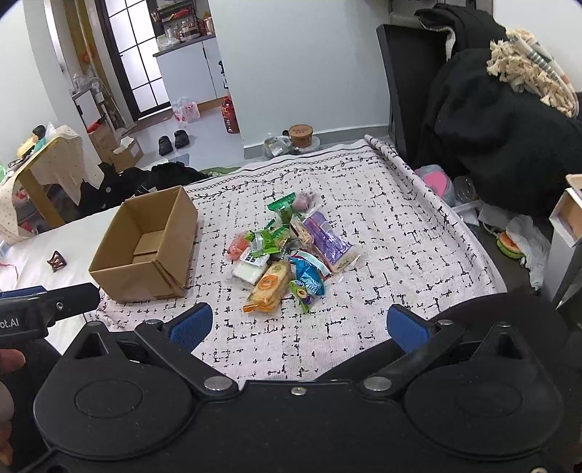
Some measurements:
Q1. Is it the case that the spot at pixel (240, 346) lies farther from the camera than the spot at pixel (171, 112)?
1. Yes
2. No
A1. 2

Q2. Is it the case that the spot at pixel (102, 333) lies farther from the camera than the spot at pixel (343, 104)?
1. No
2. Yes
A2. 1

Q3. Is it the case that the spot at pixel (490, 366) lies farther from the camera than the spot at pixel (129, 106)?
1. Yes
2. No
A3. 2

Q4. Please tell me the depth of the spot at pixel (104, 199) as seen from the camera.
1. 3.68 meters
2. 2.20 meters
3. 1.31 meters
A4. 3

